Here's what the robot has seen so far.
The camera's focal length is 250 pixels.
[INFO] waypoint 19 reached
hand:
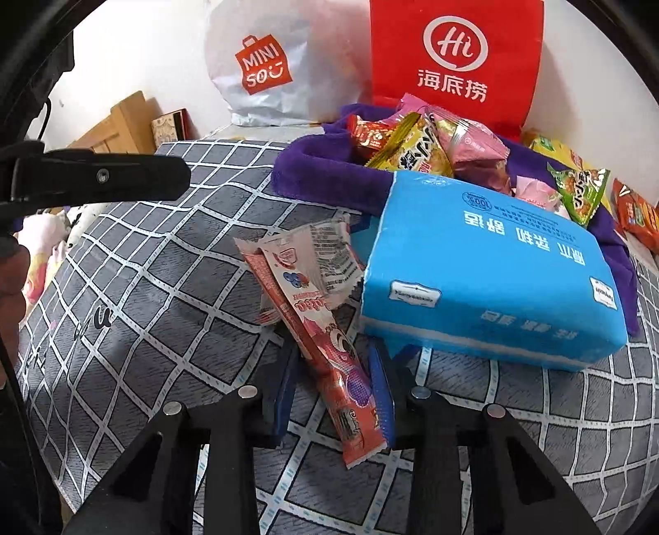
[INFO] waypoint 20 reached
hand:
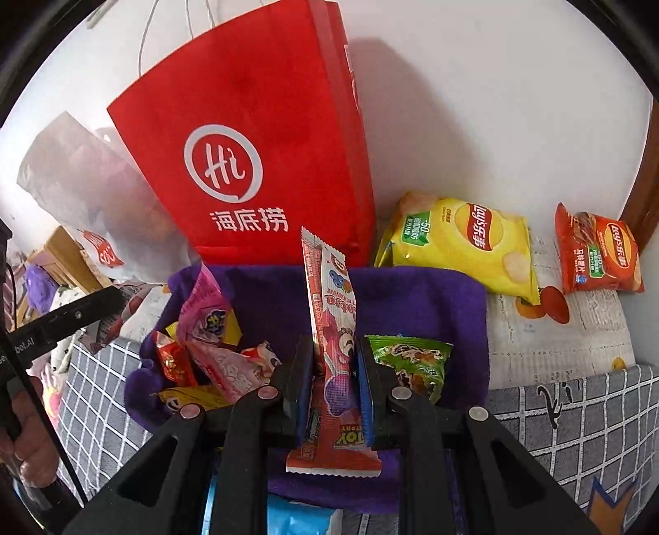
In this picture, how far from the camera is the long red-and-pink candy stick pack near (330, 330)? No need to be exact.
107 mm
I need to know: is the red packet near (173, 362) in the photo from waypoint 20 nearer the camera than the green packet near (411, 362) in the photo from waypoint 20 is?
nope
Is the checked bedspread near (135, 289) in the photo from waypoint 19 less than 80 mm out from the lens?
nope
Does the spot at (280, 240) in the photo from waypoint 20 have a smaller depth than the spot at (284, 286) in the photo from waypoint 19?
nope
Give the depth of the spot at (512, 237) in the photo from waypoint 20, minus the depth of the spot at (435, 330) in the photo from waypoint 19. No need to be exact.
124 mm
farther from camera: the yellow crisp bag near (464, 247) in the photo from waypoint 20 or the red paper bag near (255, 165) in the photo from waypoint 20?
the yellow crisp bag
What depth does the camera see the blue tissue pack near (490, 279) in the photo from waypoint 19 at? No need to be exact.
86 mm
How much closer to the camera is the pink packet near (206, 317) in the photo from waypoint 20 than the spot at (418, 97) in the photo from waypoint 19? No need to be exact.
59 mm
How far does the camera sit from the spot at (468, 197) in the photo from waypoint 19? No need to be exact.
112 mm
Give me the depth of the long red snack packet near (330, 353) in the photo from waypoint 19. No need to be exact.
99 mm
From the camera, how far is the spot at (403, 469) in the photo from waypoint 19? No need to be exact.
89 mm
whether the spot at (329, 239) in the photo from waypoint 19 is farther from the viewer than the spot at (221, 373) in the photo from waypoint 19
yep
